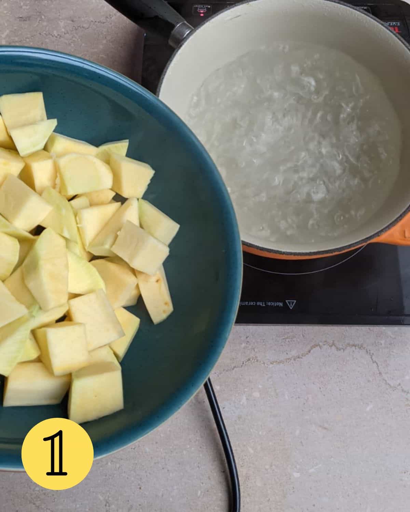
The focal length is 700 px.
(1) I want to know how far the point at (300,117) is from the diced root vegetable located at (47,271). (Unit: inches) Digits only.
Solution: 9.1
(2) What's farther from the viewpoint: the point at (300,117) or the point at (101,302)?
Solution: point at (300,117)
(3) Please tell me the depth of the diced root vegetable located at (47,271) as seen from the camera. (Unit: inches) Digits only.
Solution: 16.1
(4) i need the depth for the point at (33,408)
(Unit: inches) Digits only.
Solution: 16.8
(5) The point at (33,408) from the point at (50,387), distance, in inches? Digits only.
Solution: 0.7
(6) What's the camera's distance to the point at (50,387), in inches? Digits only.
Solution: 16.6
